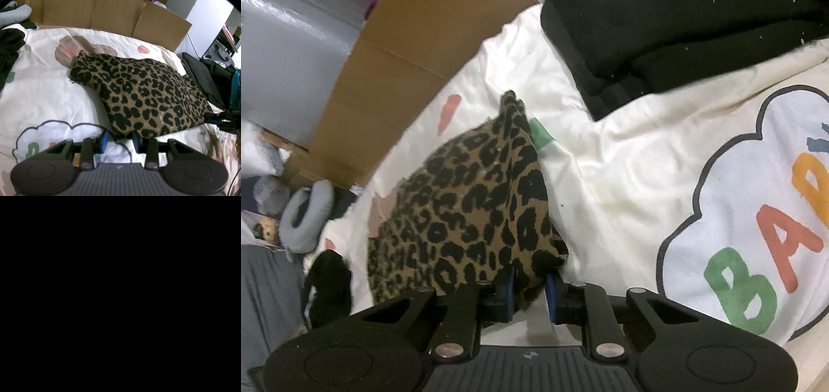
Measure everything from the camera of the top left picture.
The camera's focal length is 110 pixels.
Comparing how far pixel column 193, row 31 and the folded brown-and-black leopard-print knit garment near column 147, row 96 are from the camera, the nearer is the folded brown-and-black leopard-print knit garment near column 147, row 96.
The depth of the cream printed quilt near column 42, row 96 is 172 mm.
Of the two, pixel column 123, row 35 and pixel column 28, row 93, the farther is pixel column 123, row 35.
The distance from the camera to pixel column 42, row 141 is 131 mm.
